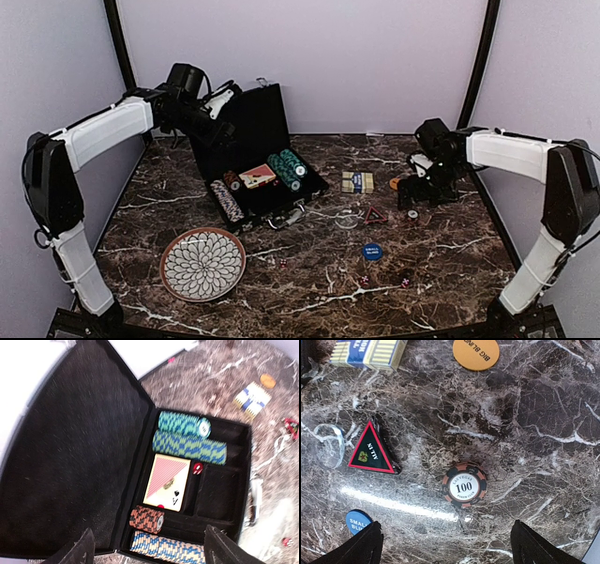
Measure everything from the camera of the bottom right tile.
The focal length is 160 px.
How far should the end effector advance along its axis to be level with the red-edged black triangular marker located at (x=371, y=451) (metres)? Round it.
about 0.08 m

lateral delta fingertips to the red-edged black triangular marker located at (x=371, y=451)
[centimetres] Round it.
left by 8 cm

